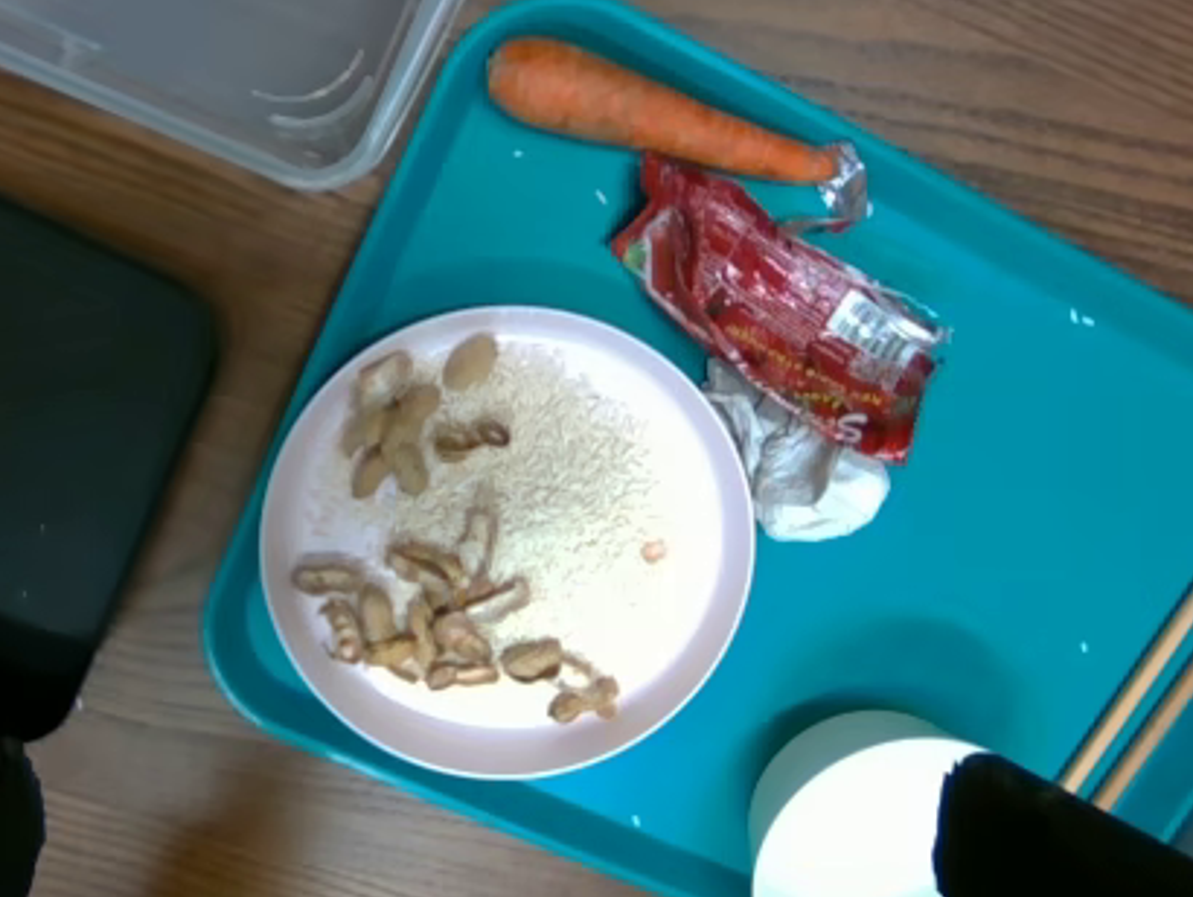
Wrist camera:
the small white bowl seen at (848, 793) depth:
39.6 centimeters.
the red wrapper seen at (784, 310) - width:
5.4 centimeters.
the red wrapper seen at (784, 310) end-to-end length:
12.2 centimeters.
